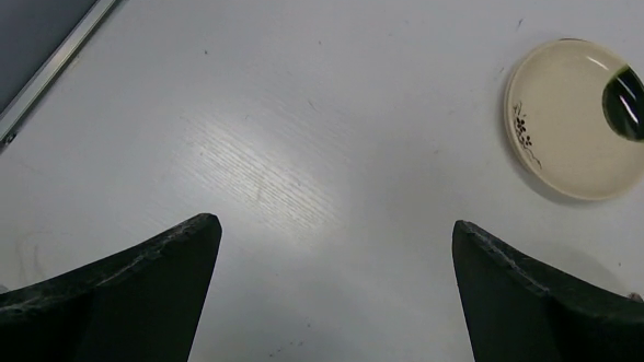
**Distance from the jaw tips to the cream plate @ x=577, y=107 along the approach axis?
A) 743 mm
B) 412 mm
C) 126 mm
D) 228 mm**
D

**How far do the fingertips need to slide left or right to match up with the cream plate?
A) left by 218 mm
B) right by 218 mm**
B

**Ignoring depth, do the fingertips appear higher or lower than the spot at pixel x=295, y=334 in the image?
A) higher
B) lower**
A

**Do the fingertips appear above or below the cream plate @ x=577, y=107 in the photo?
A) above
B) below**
B

